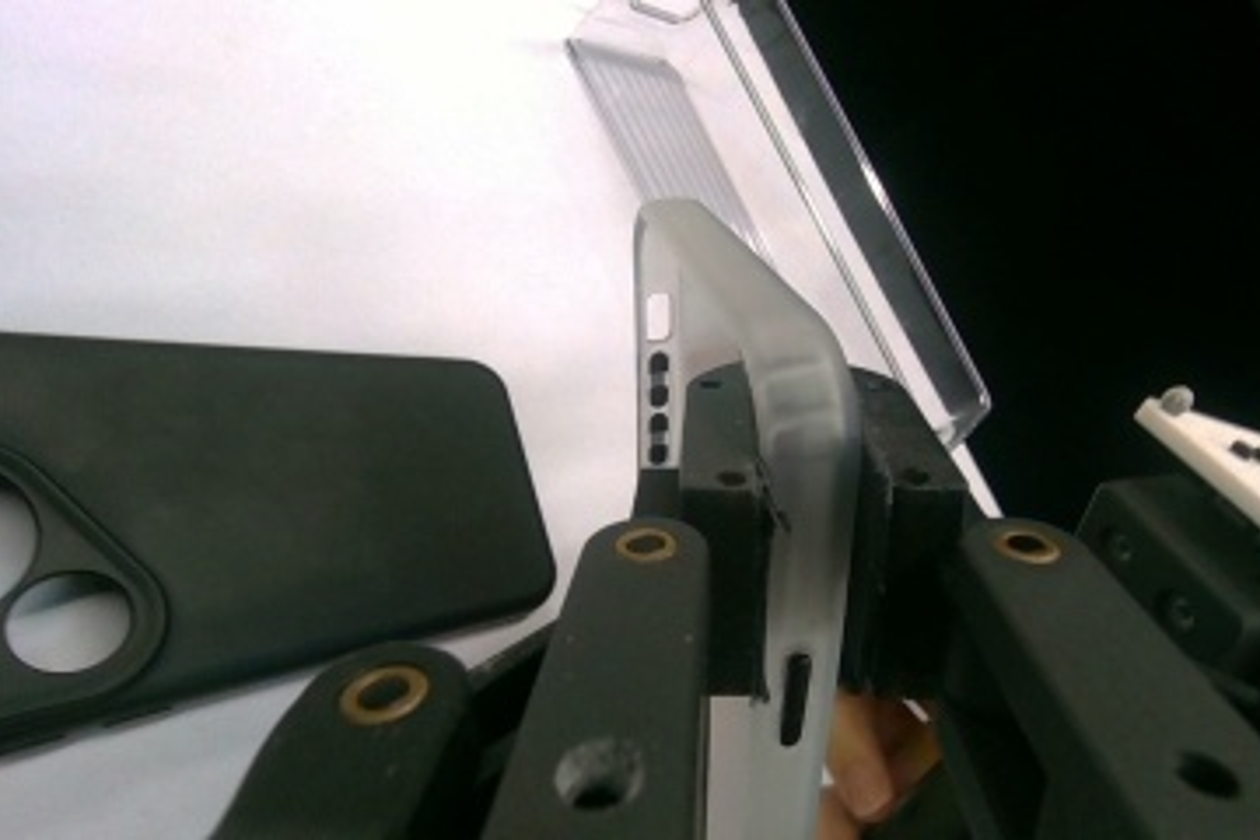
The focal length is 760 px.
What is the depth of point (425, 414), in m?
0.21
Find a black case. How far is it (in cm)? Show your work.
Location: (232, 474)
Opposite edges: (36, 544), (547, 544)
Size in pixels = 547 - 36 = 511 px
True size ≈ 11.4 cm
Distance from the camera = focal length × true size / size in pixels = 760 × 11.4 / 511 = 17.0 cm
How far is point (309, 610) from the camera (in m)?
0.17
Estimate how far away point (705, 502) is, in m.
0.08
